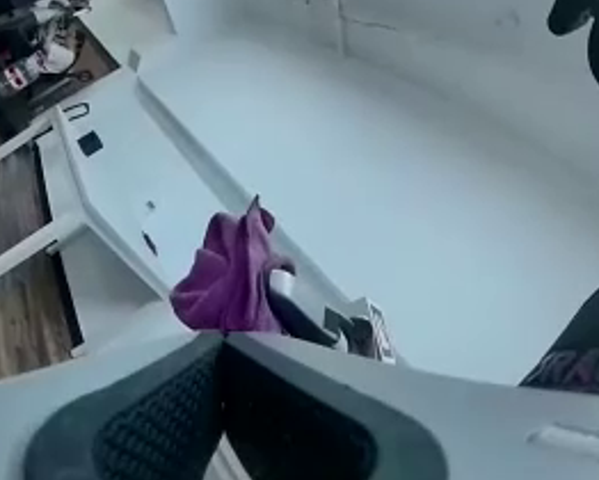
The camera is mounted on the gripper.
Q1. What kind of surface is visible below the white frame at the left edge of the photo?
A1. A brown wood-look floor

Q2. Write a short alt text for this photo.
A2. Wrist camera view of a gripper at a crumpled purple cloth

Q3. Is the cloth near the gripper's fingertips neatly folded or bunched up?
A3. Bunched up

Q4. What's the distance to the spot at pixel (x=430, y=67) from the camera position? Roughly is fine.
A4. 2.4 m

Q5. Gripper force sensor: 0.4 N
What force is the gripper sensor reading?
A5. 0.4 N

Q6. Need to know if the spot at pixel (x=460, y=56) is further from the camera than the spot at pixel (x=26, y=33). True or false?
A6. False

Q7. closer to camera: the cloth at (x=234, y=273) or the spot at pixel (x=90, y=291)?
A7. The cloth at (x=234, y=273)

